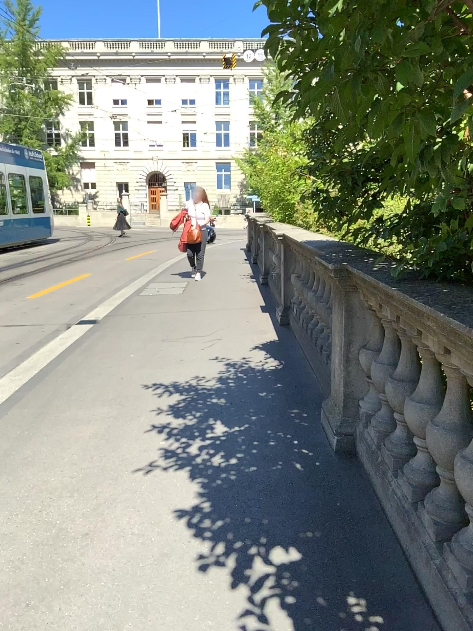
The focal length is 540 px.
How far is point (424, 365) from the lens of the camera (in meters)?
2.15

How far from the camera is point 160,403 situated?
3.91m

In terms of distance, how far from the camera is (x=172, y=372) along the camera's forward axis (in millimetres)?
4568

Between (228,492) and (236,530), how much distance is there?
0.32 meters

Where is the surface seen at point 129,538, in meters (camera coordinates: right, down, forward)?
(-0.45, 0.94, 2.32)

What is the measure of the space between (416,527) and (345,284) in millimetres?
1356

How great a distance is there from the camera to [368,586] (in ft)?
6.48

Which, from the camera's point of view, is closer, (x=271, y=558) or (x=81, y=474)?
(x=271, y=558)

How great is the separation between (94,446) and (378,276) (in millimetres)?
1982

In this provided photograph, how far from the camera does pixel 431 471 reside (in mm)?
2099

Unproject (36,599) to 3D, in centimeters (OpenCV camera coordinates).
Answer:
(-73, 103, 199)

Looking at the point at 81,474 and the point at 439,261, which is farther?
the point at 81,474

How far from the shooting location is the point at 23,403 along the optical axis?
3986mm

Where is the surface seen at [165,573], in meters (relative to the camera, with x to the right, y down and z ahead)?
(-0.27, 0.98, 2.08)

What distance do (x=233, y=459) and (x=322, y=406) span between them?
694 mm

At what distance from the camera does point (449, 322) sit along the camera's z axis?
4.78ft

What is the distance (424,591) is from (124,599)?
1.06 metres

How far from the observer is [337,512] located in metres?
2.43

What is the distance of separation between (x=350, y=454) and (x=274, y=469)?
430 millimetres

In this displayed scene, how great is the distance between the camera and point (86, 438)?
338 centimetres
